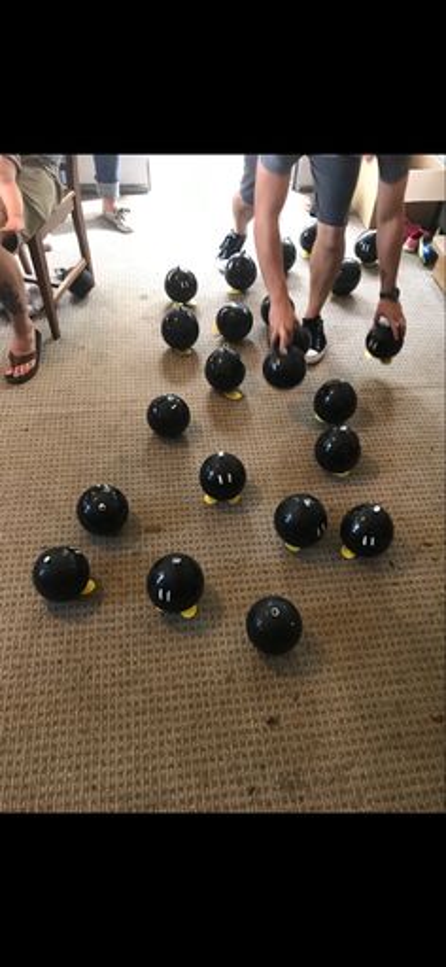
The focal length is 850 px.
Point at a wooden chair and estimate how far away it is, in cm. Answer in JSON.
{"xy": [40, 254], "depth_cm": 283.2}
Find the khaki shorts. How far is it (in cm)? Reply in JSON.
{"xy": [38, 197], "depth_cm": 275.8}
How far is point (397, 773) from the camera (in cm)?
202.5
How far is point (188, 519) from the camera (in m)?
2.491
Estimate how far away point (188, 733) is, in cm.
207.2
